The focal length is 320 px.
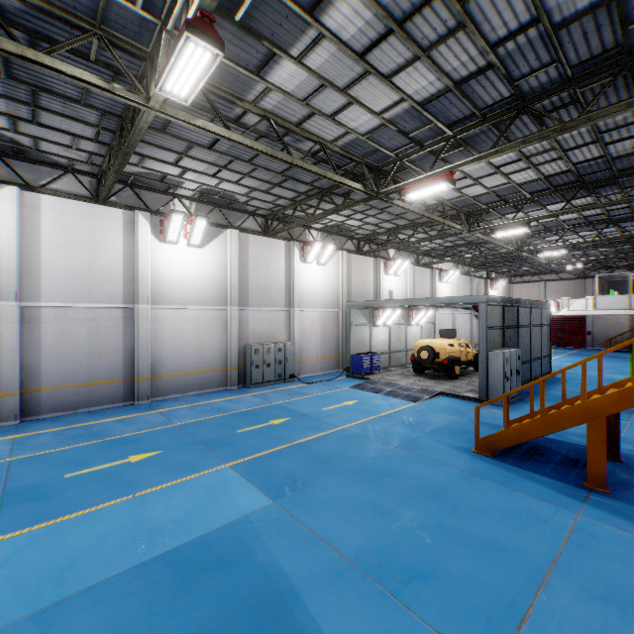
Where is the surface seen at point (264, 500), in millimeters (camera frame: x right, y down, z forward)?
(-1023, 3616, 6238)

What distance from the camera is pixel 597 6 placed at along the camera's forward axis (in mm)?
5629

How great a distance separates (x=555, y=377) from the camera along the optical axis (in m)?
18.8

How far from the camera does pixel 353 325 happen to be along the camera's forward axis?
62.5 feet

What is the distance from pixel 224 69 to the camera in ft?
23.4

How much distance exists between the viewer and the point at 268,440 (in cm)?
930

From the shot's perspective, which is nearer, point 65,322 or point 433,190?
point 433,190

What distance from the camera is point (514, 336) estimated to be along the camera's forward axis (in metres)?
15.5

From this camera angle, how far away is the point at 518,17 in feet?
19.3

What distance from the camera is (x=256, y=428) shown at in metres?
10.3

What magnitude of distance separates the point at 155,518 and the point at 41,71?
9.90 m

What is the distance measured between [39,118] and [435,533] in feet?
45.5

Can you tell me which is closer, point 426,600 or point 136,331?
point 426,600

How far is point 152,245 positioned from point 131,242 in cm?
79

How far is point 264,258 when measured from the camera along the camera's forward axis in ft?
56.9

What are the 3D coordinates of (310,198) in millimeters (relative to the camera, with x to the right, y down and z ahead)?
(-294, -5400, 14461)

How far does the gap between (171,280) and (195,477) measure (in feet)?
31.3

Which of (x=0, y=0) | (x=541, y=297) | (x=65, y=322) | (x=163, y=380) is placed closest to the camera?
(x=0, y=0)

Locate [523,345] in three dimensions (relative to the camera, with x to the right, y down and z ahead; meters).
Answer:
(10.65, 1.46, 16.34)

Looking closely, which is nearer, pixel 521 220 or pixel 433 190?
pixel 433 190

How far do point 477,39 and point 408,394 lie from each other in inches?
481

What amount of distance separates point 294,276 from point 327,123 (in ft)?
32.6

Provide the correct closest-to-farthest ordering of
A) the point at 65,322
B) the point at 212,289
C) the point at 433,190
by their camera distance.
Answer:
the point at 433,190 < the point at 65,322 < the point at 212,289
